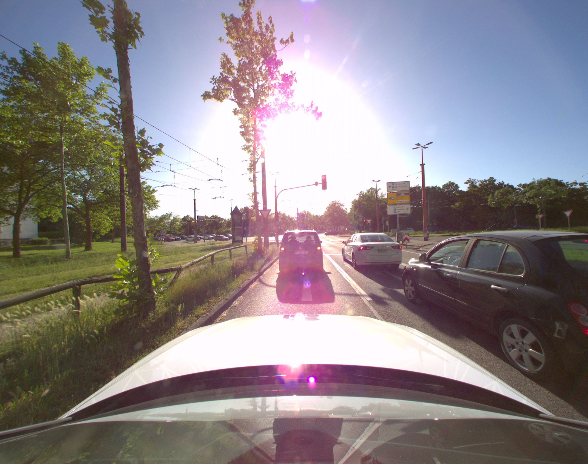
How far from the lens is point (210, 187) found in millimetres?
22702

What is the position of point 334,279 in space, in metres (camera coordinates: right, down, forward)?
(1.18, 1.56, 7.12)

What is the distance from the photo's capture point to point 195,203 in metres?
51.5

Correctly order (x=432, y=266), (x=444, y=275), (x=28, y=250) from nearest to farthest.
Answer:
(x=444, y=275), (x=432, y=266), (x=28, y=250)

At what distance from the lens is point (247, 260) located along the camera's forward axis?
32.1 ft

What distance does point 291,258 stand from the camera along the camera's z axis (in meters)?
8.09

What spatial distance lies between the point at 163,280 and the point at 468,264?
4940 millimetres

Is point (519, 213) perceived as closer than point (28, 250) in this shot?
No

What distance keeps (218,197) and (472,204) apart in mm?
69156

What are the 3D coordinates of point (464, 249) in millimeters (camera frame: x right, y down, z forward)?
(2501, 281, 3300)

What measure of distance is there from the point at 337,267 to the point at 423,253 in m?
5.16

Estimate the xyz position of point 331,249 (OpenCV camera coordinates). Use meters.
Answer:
(2.93, 1.61, 19.45)

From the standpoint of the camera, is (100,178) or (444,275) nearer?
(444,275)

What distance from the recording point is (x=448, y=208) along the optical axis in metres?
58.2

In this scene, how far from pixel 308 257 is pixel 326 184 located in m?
10.1

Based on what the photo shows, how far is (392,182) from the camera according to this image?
2216 cm

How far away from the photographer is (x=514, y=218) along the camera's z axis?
184ft

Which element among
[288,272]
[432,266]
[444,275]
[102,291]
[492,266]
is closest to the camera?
[492,266]

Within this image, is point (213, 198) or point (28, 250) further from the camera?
point (28, 250)

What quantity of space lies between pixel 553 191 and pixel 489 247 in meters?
42.3

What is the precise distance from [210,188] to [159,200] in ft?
45.6

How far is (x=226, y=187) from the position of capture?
22.5 metres

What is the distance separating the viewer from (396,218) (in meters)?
68.0
